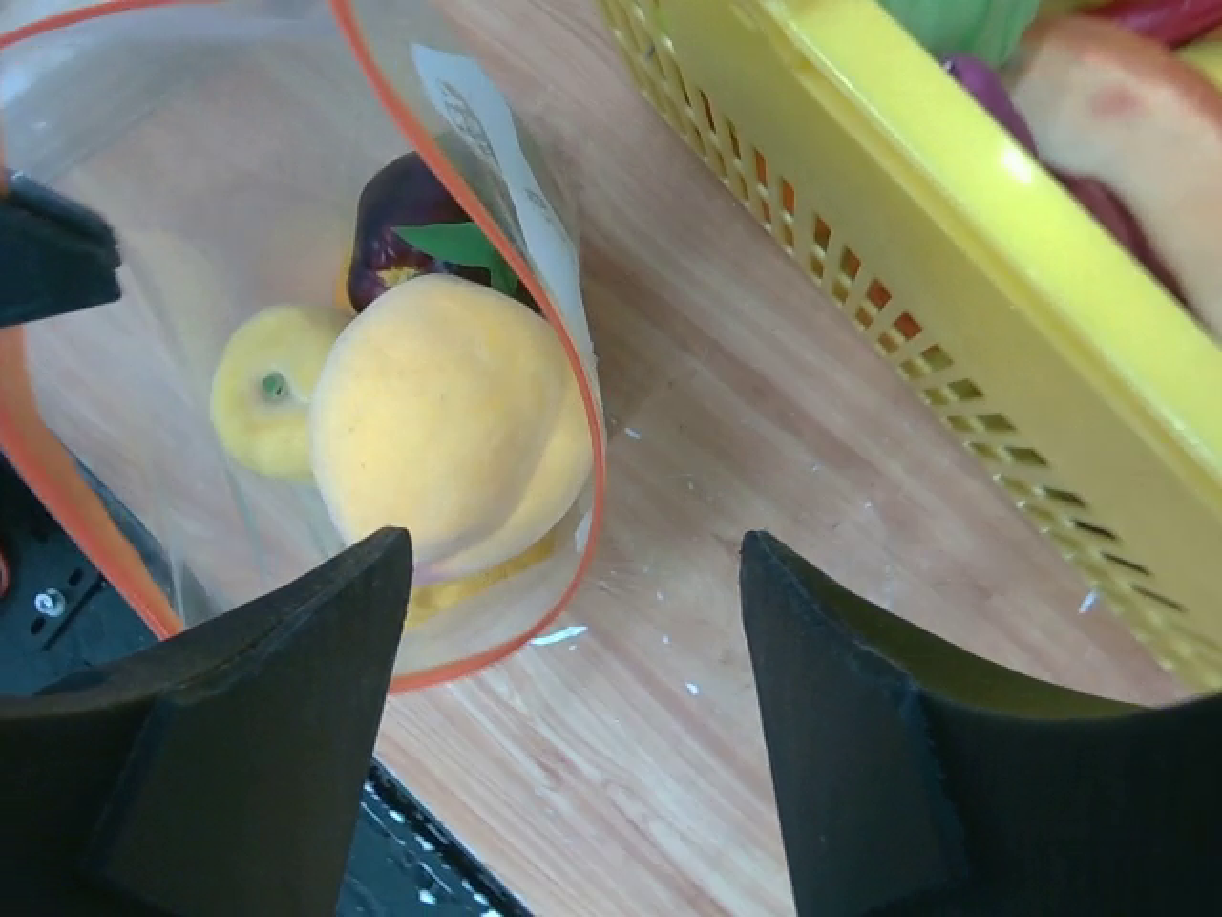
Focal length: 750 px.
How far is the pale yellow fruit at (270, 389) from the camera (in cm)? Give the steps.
Actual size ≈ 5.4 cm
Endpoints: (251, 469), (290, 306)
Apparent size = sqrt((290 - 251)^2 + (469 - 306)^2) = 168 px
Distance from the camera = focal length * actual size / apparent size = 750 * 5.4 / 168 = 24.1 cm
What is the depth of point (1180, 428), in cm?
12.0
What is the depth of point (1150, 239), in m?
0.230
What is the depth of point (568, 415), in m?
0.194
